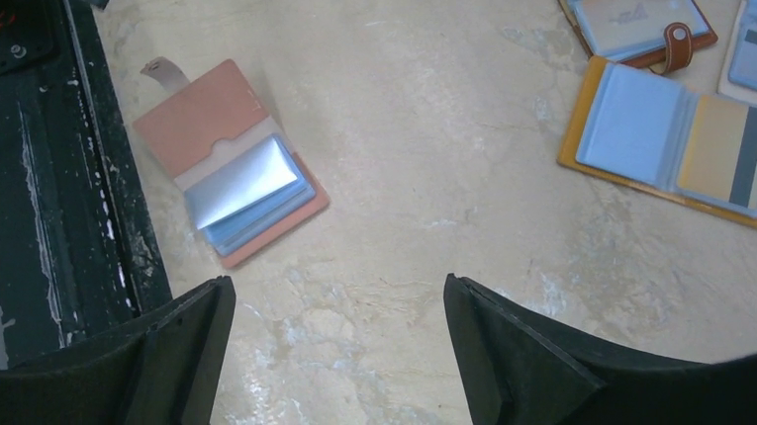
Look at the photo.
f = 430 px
Q: Is the card holder at (662, 138) on the gripper's right or left side?
A: Should be right.
Q: I need the approach-axis distance from the fingertips to the card holder at (662, 138). Measure in centimeters.
A: I'd say 19.7 centimeters.
